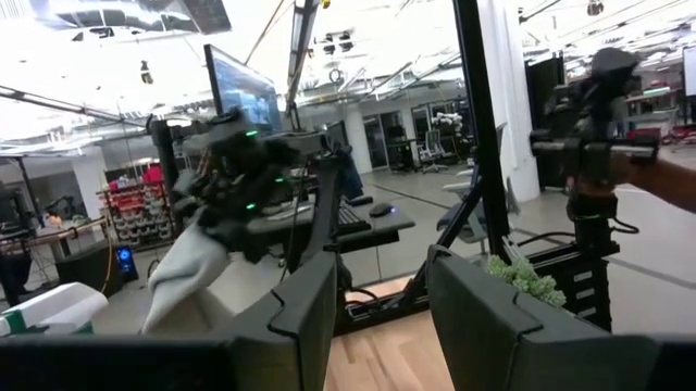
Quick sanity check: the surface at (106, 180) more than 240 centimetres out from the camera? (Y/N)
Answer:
Y
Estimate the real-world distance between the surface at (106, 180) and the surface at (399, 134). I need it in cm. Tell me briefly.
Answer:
approx 405 centimetres
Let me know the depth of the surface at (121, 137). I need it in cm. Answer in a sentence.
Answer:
The camera is 453 centimetres from the surface at (121, 137).
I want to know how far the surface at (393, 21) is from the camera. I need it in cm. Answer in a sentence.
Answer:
The camera is 483 centimetres from the surface at (393, 21).
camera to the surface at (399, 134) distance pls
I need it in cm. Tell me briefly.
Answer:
517 centimetres, roughly.
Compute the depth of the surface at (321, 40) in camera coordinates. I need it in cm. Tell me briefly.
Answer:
Looks like 479 centimetres.
